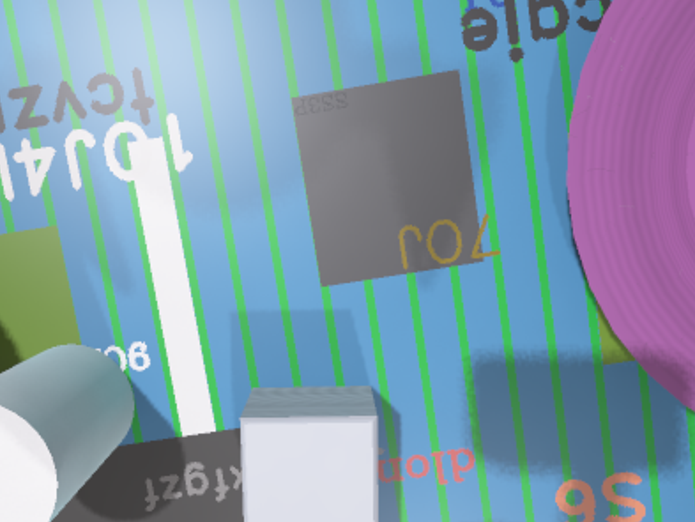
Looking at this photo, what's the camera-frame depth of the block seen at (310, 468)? 190 mm.
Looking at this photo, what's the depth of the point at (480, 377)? 225 mm.
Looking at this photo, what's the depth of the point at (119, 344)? 222 mm.
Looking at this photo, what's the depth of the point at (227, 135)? 218 mm.
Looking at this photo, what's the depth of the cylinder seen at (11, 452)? 158 mm.
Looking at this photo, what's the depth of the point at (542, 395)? 226 mm.
